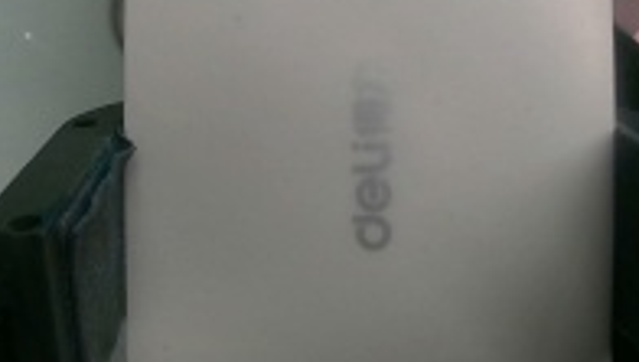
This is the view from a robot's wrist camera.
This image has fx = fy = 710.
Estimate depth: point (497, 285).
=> 9.3 centimetres.
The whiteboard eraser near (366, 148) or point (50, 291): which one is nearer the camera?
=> Point (50, 291).
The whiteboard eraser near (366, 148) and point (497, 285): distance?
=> 2.5 centimetres.
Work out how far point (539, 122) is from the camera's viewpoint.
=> 9.3 centimetres.
